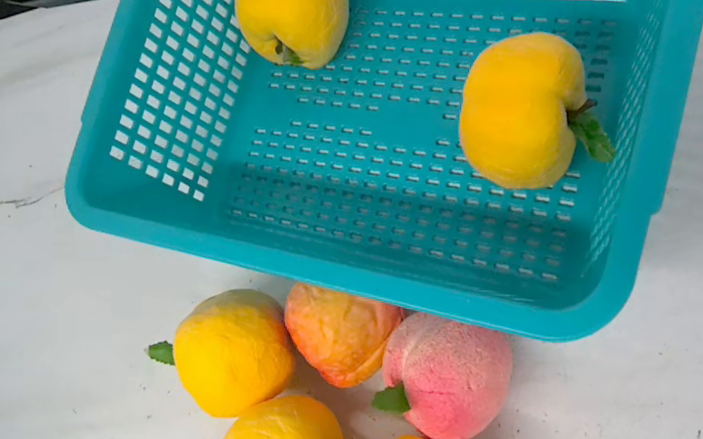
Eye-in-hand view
sensor-to-point [342, 38] distance ... 20 inches.
lens-to-point [244, 214] distance ... 19 inches.
point [105, 211] observed depth ... 16 inches.
point [286, 16] camera range ... 18 inches.
point [169, 147] distance from viewpoint ... 18 inches.
camera-to-point [351, 184] distance ... 18 inches.
point [130, 53] z distance from camera ... 17 inches.
